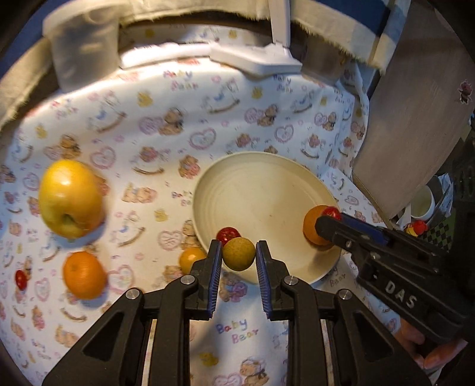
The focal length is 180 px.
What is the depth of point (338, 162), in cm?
37.3
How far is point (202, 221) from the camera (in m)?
0.20
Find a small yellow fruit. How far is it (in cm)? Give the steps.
Location: (240, 249)
Edge pixels: (238, 237), (238, 271)
Apparent size = 271 - 237 = 34 px
Real size ~ 2.3 cm
Depth = focal length * real size / apparent size = 180 * 2.3 / 34 = 12.2 cm
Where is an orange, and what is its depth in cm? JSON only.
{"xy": [91, 278], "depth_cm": 11.6}
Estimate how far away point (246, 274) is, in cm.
16.8
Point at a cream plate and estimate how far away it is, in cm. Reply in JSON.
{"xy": [263, 194], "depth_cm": 24.5}
